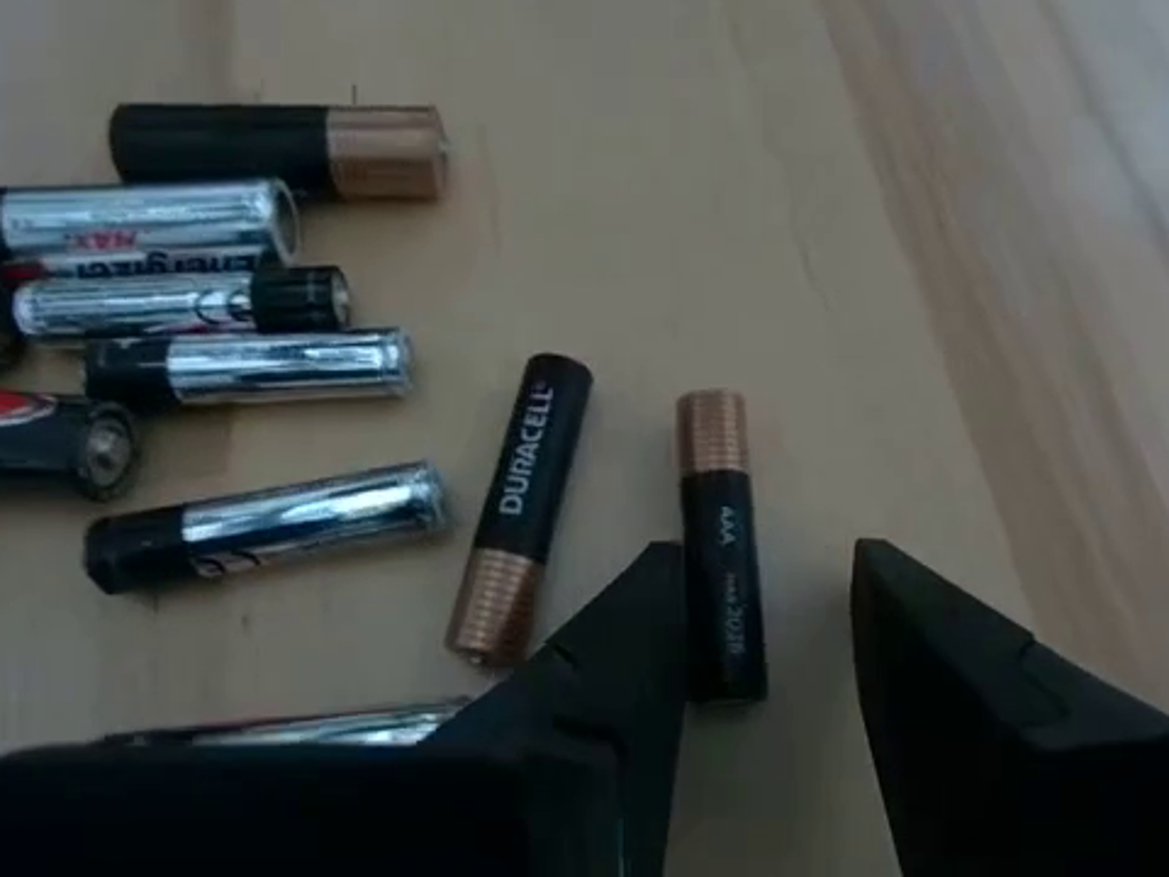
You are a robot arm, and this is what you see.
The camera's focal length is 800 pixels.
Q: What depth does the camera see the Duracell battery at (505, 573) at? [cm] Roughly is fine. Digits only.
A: 10
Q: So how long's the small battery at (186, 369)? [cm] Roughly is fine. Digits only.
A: 4
